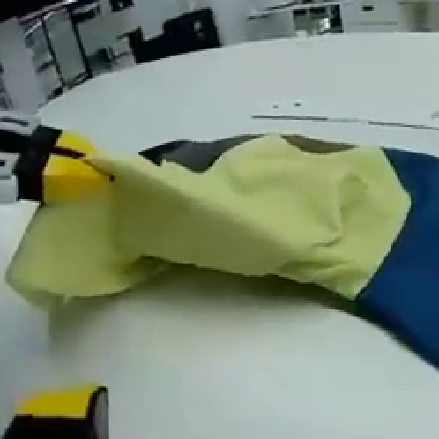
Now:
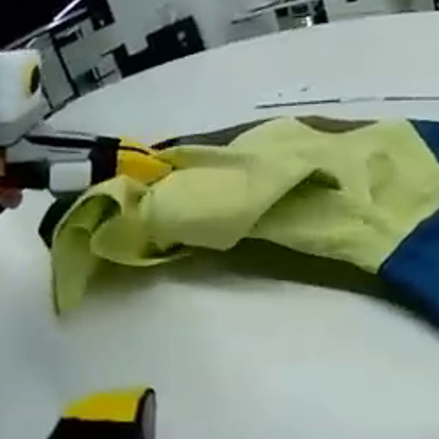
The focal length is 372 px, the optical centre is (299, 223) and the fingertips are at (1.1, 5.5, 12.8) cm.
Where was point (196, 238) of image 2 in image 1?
[163, 250]
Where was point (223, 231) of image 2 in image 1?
[192, 245]
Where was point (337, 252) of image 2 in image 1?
[309, 273]
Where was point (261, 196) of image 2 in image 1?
[238, 211]
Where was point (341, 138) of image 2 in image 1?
[319, 159]
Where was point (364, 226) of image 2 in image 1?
[332, 244]
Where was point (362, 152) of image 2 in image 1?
[336, 174]
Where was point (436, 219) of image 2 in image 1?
[402, 244]
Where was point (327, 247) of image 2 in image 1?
[297, 265]
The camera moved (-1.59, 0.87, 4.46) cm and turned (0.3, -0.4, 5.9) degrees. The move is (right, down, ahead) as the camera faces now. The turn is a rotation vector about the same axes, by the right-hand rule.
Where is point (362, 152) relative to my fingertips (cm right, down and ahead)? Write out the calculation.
Match in image 1: (336, 174)
Lens distortion: small
Without the rotation = (336, 174) rotated by (-0.3, 0.4, -5.9) degrees = (333, 172)
Parallax in x = 333 − 362 = -29 px
Pixels from centre = 333 − 299 = 34 px
Depth = (focal length × move right − pixels from centre × move ahead) / parallax = (372 × (-1.59) − 34 × 4.46) / (-29) = (-591.48 − 151.64) / (-29) = -743.12 / (-29) = 25.6 cm
Right of the camera = (x − centre x) × depth / focal length = (362 − 299) × 25.6 / 372 = 4.3 cm
Down from the camera = (y − centre y) × depth / focal length = (152 − 223) × 25.6 / 372 = -4.9 cm
Offset = (right, down, depth) − fingertips = (4.3, -4.9, 25.6) − (1.1, 5.5, 12.8) = (3.2, -10.4, 12.8) cm
Between the fingers? no
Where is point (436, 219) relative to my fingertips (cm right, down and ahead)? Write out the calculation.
Match in image 1: (402, 244)
Lens distortion: too large to triangulate
Depth by eye ≈ 19.9 cm
Right of the camera ≈ 7.6 cm
Down from the camera ≈ -0.2 cm
Offset = (right, down, depth) − fingertips = (7.6, -0.2, 19.9) − (1.1, 5.5, 12.8) = (6.5, -5.7, 7.1) cm
Between the fingers? no
